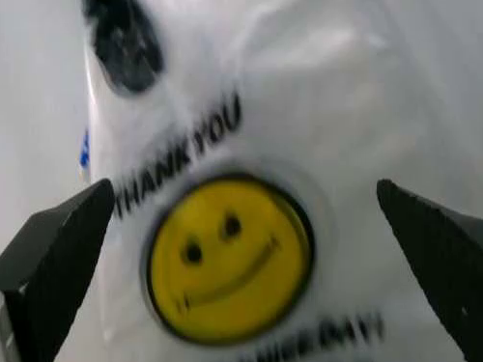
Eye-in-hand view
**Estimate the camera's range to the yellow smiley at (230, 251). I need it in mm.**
242 millimetres.

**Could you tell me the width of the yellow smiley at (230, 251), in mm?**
145 millimetres.

